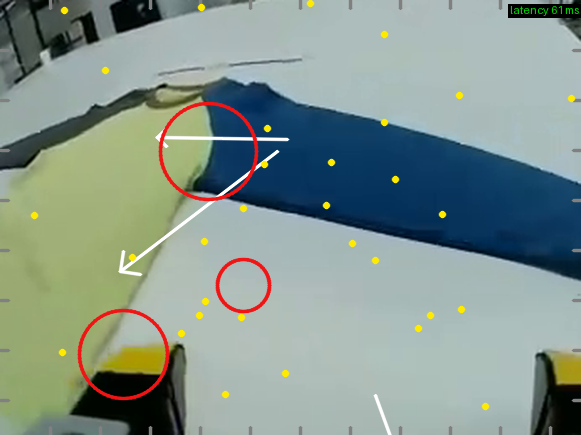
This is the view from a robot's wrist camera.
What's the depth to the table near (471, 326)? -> ~15.0 centimetres
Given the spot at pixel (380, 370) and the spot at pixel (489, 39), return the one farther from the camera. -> the spot at pixel (489, 39)
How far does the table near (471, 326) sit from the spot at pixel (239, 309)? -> ~12.1 centimetres
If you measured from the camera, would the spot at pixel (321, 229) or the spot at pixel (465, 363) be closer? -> the spot at pixel (465, 363)
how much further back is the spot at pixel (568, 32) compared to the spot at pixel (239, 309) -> ~23.1 centimetres
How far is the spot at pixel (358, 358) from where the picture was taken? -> ~15.5 centimetres
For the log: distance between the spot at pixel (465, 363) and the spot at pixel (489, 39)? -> ~48.3 centimetres
